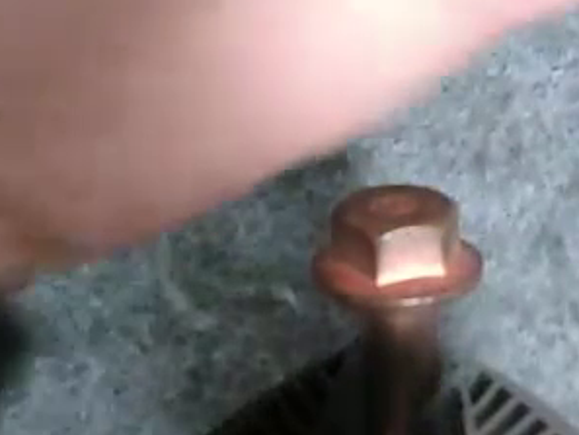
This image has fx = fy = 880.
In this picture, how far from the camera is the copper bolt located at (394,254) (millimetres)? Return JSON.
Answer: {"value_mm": 101}
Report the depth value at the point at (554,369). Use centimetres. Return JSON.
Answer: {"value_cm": 12.4}
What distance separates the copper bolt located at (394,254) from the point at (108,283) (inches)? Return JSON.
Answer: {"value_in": 2.5}
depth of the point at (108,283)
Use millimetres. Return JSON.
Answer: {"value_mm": 148}
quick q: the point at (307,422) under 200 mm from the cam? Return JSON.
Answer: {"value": true}
